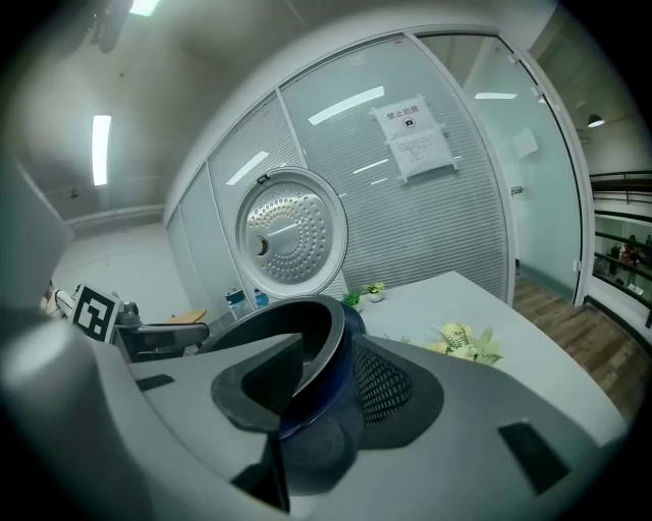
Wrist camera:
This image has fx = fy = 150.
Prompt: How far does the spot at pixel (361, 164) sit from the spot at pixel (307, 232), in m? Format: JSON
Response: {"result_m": 0.763}

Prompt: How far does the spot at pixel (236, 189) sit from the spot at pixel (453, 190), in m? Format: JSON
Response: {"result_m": 1.619}

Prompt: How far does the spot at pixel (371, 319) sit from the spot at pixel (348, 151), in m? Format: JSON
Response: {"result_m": 0.911}

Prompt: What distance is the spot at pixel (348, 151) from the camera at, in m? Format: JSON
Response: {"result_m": 0.802}

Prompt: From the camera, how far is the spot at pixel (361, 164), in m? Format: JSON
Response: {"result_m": 0.800}

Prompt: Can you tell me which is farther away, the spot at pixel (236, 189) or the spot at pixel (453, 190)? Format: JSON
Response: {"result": "spot at pixel (236, 189)"}

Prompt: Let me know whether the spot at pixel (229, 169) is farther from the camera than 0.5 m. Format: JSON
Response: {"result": true}

